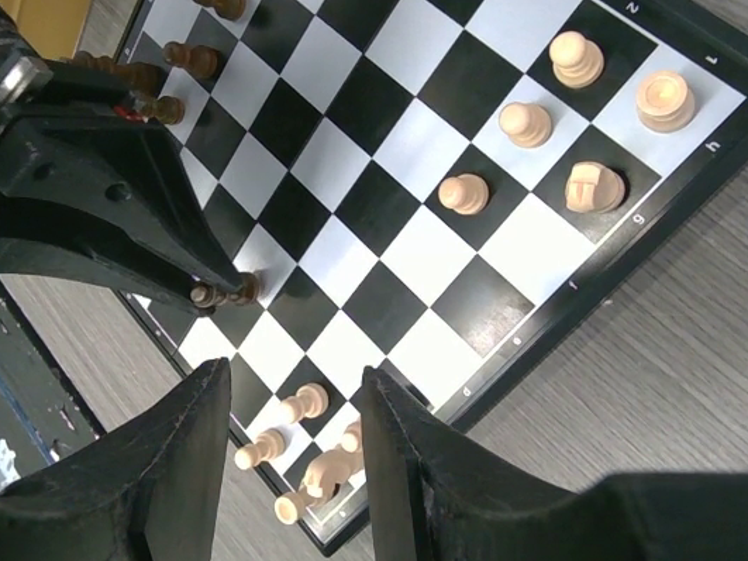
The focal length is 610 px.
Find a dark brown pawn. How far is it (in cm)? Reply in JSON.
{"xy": [197, 59], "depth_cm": 30.3}
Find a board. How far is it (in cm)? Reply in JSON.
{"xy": [381, 59], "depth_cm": 26.3}
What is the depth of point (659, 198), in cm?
21.3
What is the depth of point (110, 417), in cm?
42.7
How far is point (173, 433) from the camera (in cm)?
9.7
